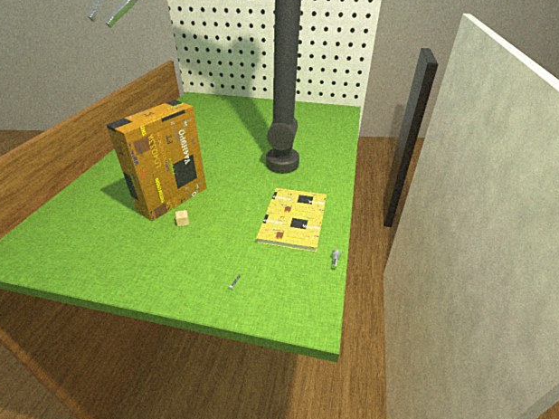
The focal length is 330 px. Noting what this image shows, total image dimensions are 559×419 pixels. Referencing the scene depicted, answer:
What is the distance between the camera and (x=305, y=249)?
26.17 inches

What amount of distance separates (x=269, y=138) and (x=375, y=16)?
1.969 feet

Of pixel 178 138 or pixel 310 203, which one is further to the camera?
pixel 310 203

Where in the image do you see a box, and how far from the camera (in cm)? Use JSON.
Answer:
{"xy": [159, 157], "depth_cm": 68.0}

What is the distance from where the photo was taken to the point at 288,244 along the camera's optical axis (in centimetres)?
66.7

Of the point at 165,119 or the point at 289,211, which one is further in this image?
the point at 289,211

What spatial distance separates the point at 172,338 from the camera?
1507 millimetres

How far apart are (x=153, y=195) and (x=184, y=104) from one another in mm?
206

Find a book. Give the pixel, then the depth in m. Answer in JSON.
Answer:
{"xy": [293, 220], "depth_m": 0.716}

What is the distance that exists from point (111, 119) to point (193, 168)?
1.482 ft

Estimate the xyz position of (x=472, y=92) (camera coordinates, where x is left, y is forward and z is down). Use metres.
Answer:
(-0.493, 0.843, -0.298)

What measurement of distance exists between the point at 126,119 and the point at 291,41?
0.376 m

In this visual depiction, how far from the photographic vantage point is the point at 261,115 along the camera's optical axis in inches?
46.56

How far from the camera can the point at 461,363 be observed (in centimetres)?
68.6

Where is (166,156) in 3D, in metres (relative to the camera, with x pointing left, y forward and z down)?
(0.238, 0.693, -0.113)

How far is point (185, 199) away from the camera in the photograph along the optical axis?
0.788 meters

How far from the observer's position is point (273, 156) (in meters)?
0.887

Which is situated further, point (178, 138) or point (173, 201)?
point (173, 201)

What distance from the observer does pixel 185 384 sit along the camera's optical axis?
1.353 m
